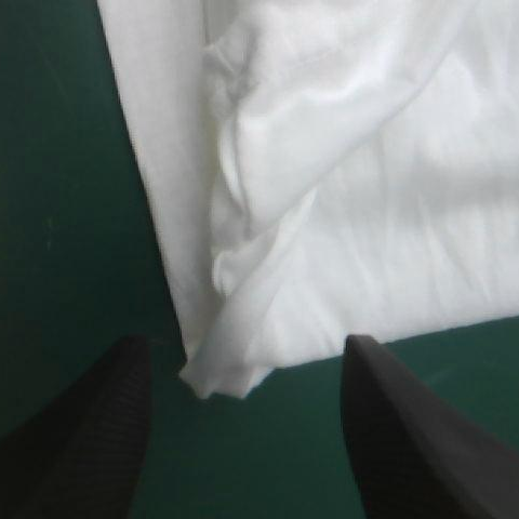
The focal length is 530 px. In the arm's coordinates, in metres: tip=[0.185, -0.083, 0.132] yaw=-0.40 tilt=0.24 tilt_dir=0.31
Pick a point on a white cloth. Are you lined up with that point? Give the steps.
White cloth: at (385, 181)
Spot straight below the gripper: (222, 306)
Offset right in the picture ~ 0.056 m
Offset up in the picture ~ 0.035 m
Picture right, in the arm's axes = (cos(yaw), sin(yaw)) = (cos(-0.40), sin(-0.40)) = (0.921, -0.389)
Picture up, in the arm's axes = (-sin(yaw), cos(yaw)) = (0.389, 0.921)
Move = offset right * picture right + offset up * picture up = 0.056 * (0.921, -0.389) + 0.035 * (0.389, 0.921) = (0.065, 0.010) m
New position = tip + move = (0.185, -0.083) + (0.065, 0.010) = (0.250, -0.073) m
Length of the move = sqrt(0.065**2 + 0.010**2) = 0.066 m
Lined up (within 0.02 m)? 0.066 >= 0.02, so no
